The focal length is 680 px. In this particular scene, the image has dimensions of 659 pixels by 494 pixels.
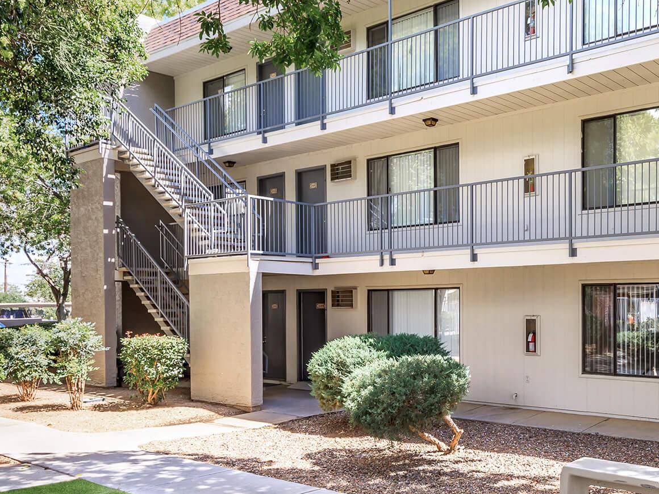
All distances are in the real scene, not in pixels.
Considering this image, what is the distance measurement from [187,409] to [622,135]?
958 cm

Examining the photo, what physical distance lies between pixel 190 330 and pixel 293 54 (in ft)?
28.1

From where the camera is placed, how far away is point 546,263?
11.1 metres

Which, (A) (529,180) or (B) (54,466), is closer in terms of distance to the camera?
(B) (54,466)

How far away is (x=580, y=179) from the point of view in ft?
39.5

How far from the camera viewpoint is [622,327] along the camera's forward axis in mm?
11657

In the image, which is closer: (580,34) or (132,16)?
(580,34)

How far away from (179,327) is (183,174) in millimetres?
3659

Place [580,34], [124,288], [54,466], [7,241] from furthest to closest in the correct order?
[7,241]
[124,288]
[580,34]
[54,466]

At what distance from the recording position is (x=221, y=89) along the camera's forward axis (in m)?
19.4

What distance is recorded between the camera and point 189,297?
600 inches

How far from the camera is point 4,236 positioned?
28.4m

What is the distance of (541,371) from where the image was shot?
1263 cm

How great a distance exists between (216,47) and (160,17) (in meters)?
14.1

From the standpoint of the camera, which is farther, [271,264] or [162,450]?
[271,264]

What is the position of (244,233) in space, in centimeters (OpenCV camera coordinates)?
(-172, -27, 1453)

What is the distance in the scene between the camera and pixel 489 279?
13.5 meters

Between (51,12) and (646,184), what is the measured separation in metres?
10.2

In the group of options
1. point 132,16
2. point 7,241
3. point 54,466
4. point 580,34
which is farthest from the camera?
point 7,241

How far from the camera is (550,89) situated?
11764mm

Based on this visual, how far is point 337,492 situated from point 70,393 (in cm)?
822

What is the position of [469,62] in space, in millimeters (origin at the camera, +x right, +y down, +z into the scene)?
(2775, -3604, 13449)

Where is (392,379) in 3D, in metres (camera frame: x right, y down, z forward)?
(0.84, 1.73, 8.80)
